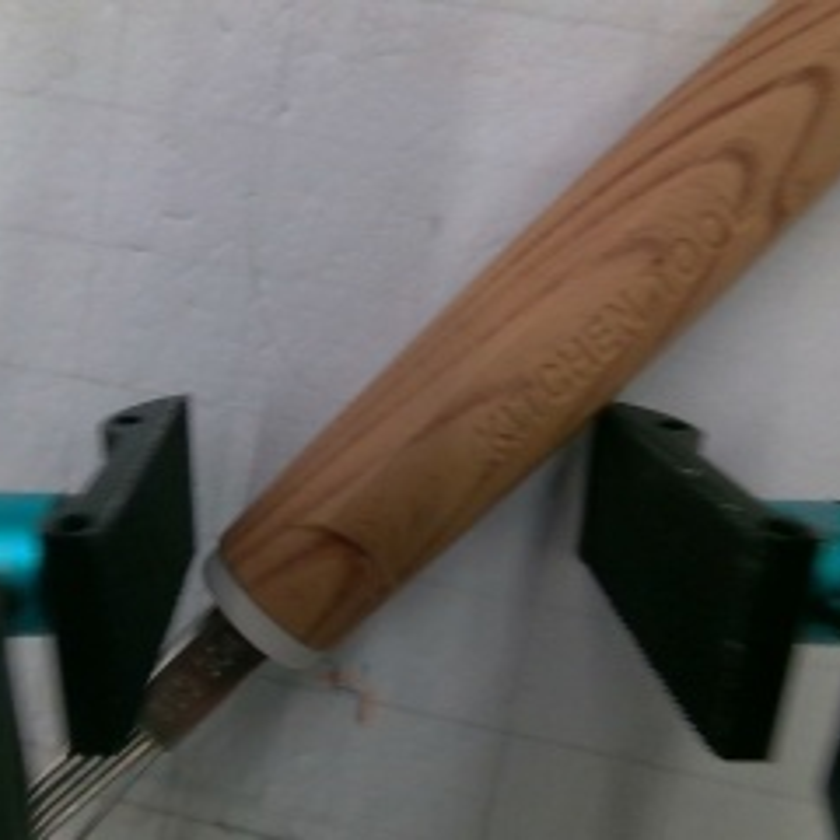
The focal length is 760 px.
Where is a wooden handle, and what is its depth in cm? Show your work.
Pixel: (666, 218)
Edge pixels: (533, 224), (657, 352)
Span in the image = sqrt((657 - 533)**2 + (352 - 224)**2) = 178 px
Actual span ~ 2.0 cm
Depth = focal length * actual span / span in the image = 760 * 2.0 / 178 = 8.5 cm
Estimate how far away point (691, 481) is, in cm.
6.8
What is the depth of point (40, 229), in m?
0.11
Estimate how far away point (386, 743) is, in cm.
10.5
